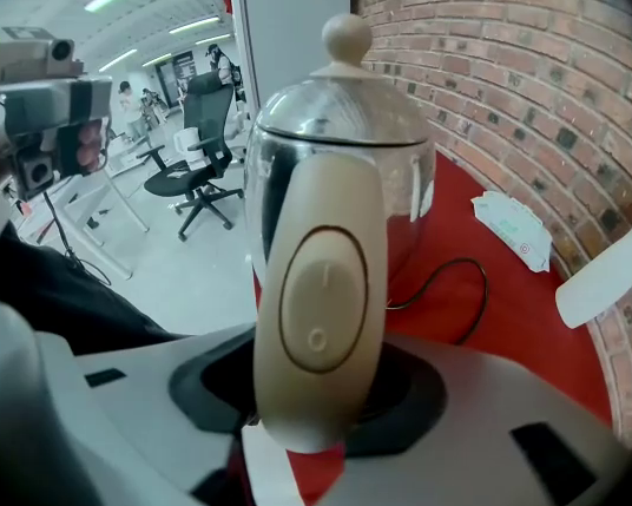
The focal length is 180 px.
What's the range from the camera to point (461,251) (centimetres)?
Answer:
26.1cm from the camera.
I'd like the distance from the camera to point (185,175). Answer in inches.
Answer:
35.0in or so.
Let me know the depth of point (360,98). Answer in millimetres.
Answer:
Roughly 62mm.
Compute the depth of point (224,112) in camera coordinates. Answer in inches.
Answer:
37.6in, roughly.
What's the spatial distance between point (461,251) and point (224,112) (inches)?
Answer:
Just about 59.9in.
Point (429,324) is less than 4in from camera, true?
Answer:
No
